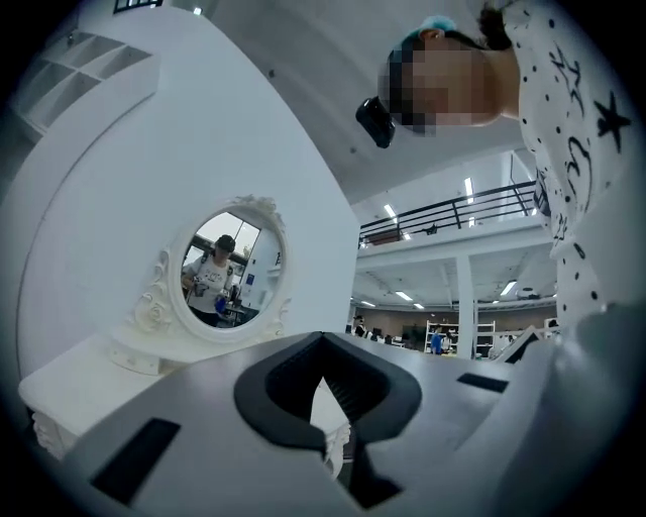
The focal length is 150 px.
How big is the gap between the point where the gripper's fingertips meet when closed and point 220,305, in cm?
66.0

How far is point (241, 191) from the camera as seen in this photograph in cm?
66.7

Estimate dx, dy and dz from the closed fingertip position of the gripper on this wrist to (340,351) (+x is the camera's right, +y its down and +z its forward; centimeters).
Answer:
(0.4, 0.3, -2.5)

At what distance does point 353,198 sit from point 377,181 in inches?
40.00

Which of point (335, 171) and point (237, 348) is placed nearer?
point (237, 348)

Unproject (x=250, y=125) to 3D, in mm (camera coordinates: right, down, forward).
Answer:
(-437, -831, 722)

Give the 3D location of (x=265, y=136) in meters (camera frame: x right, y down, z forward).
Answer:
(-0.352, -0.784, 0.794)

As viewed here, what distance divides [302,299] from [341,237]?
603 mm

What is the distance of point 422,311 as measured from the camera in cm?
585.8

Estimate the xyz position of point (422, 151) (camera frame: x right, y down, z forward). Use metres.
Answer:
(2.524, -2.682, 2.945)

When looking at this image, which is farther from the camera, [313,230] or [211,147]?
[313,230]

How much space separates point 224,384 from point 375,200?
5485 mm

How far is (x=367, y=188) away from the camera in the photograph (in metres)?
4.517

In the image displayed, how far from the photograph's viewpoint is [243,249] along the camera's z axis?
27.04 inches

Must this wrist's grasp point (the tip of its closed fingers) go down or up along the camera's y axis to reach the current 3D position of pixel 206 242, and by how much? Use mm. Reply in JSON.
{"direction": "up", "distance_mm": 124}

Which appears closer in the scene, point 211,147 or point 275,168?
point 211,147

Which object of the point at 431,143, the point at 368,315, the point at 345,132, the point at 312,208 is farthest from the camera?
the point at 368,315

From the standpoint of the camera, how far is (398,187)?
4054mm

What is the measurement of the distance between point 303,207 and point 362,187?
443.2 cm

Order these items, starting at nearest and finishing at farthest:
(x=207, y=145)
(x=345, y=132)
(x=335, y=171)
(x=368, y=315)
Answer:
(x=207, y=145) → (x=345, y=132) → (x=335, y=171) → (x=368, y=315)

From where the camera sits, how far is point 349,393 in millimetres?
74

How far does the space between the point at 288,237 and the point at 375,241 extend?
3.267 m

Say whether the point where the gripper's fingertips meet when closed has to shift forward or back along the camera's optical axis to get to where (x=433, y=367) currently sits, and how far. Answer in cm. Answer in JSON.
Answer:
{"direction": "back", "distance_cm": 5.2}

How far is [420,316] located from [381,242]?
4654 millimetres

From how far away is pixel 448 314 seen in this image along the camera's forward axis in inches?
210.54

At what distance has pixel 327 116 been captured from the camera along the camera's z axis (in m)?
3.075

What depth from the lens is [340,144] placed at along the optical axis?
3.780m
